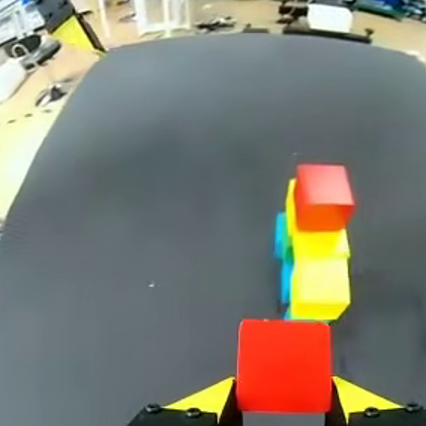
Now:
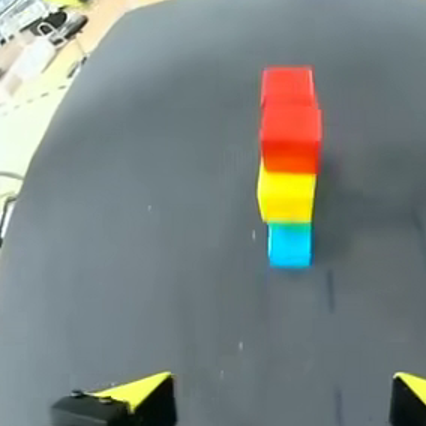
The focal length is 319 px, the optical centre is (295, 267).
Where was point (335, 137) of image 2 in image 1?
hidden
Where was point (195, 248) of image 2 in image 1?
[209, 317]
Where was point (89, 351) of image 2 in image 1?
[103, 422]
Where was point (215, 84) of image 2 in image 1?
[209, 142]
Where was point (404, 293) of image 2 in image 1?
[405, 349]
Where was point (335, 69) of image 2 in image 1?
[325, 131]
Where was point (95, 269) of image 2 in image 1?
[100, 336]
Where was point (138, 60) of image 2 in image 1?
[125, 106]
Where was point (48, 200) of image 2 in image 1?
[37, 255]
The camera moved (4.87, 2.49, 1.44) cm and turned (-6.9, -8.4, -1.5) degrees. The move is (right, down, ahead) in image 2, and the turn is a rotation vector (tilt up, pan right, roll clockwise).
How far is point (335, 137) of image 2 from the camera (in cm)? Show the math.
In image 1: hidden, so can't triangulate
Estimated depth ≈ 29.2 cm
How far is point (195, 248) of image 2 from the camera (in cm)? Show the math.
In image 1: (209, 317)
Lens distortion: small
Without the rotation = (209, 317) rotated by (6.9, 8.4, 1.5) degrees = (258, 276)
Disparity in x = 258 − 195 = 63 px
Pixels from centre = 258 − 295 = -37 px
Depth = (focal length × move right − pixels from centre × move ahead) ÷ disparity = (319 × 4.87 − (-37) × 1.44) ÷ 63 = (1553.53 − (-53.28)) ÷ 63 = 1606.81 ÷ 63 = 25.5 cm
